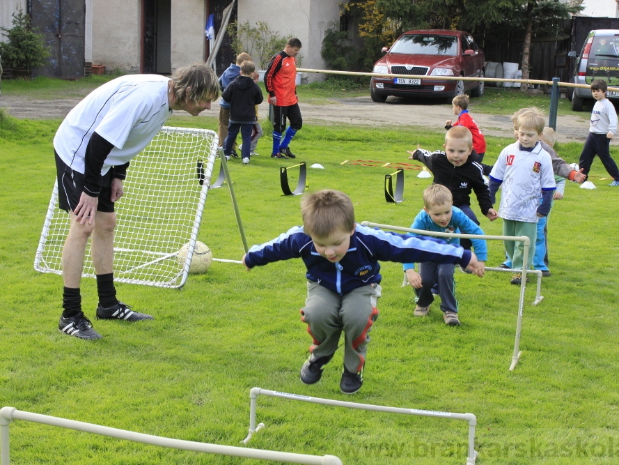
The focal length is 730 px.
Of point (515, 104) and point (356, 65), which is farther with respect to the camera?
point (356, 65)

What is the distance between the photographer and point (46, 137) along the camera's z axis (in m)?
13.2

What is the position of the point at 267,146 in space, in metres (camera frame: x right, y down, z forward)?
(-0.79, -1.64, 14.01)

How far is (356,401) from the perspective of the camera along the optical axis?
431cm

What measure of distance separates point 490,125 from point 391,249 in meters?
13.6

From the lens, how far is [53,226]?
26.1 ft

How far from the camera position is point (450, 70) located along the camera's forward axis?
1981 centimetres

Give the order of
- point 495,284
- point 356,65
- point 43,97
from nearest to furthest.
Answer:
point 495,284, point 43,97, point 356,65

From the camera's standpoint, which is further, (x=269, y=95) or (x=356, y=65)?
(x=356, y=65)

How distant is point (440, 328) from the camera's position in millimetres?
5582

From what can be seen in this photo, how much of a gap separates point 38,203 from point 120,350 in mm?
4574

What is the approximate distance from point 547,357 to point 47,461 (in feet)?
10.7

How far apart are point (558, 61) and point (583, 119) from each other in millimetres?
6548

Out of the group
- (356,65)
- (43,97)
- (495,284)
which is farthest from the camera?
(356,65)

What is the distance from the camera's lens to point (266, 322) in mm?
5561

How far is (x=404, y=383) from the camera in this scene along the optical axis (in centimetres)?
457

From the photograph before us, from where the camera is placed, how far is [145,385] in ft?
14.5

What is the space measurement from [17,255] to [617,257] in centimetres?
604

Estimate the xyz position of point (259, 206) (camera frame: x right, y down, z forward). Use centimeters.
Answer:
(-64, -33, 936)

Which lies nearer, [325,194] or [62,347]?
[325,194]

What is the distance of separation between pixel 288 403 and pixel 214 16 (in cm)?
2336

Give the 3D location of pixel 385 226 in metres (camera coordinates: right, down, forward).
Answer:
(0.44, -0.04, 4.21)

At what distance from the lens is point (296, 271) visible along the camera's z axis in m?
6.84
